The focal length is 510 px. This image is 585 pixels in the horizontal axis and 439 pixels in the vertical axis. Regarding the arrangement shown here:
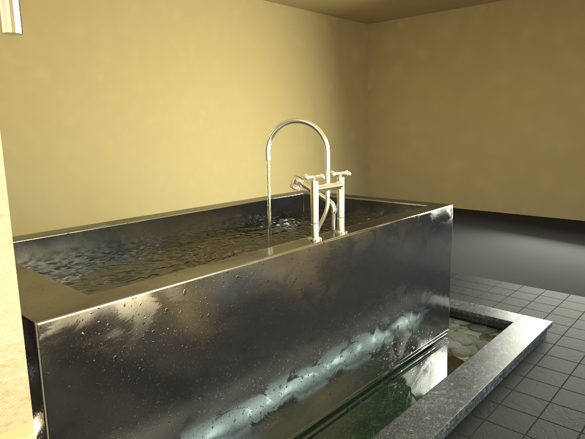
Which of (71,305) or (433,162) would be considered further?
(433,162)

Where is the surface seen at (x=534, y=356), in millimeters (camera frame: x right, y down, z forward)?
(1228, 736, 2571)

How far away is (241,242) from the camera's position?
2.43m

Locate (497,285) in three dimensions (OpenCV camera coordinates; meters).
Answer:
(1.50, 0.54, 3.70)

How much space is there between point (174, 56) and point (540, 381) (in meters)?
4.42

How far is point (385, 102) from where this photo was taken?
24.9 feet

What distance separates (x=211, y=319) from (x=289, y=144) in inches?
206

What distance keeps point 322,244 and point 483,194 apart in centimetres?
548

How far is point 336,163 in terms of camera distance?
7393mm

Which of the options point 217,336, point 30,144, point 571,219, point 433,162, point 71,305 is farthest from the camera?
point 433,162

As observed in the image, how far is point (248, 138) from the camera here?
6.08m

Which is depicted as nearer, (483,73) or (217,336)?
(217,336)

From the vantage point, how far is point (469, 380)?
2186 millimetres

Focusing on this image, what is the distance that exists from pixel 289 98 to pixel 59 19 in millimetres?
2944

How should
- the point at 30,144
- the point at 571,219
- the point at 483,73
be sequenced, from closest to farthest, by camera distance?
the point at 30,144, the point at 571,219, the point at 483,73

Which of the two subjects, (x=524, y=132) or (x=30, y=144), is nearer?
(x=30, y=144)

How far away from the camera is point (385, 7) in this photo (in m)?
6.52

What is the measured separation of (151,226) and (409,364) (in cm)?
144

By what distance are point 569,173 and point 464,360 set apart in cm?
446

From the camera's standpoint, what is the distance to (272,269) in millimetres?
1716

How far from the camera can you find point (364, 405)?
213 centimetres

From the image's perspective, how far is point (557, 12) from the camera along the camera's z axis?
19.3 feet

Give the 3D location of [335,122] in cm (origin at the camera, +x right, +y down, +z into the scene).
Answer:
(61, -128, 728)
